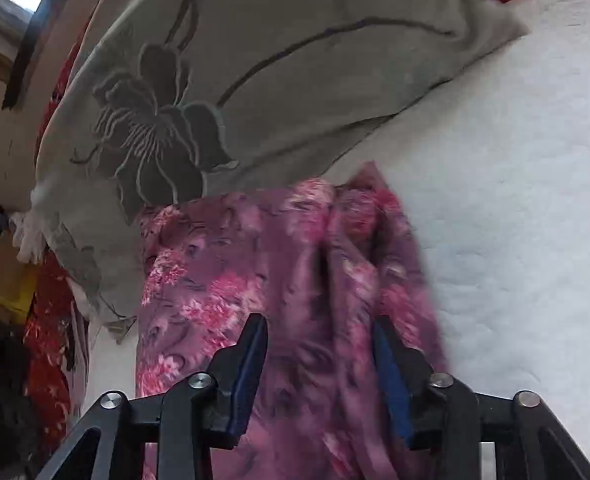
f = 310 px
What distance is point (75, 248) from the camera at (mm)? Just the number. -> 341
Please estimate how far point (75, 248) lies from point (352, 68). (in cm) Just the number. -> 39.5
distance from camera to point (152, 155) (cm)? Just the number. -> 24.1
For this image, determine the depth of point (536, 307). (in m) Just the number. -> 0.101
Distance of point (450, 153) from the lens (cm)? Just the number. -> 16.3
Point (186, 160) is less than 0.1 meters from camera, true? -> no
